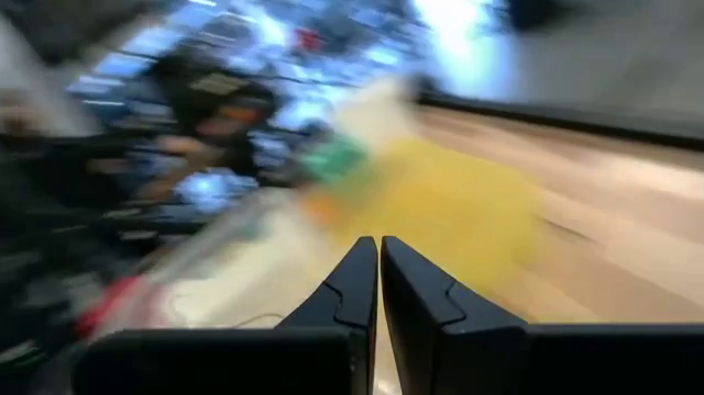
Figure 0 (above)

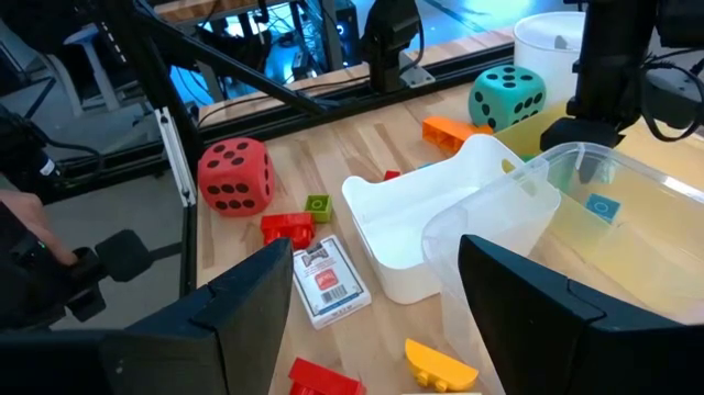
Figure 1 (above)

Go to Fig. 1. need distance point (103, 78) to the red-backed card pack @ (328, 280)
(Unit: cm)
176.7cm
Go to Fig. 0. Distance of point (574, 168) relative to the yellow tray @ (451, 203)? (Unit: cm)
13.3cm
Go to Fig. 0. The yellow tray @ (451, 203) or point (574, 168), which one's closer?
point (574, 168)
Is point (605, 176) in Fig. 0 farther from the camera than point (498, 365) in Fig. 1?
yes
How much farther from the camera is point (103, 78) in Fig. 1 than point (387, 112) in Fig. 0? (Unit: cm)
103.8cm
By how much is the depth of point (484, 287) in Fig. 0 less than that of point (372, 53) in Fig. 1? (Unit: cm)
29.1cm
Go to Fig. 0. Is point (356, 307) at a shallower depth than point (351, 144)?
yes
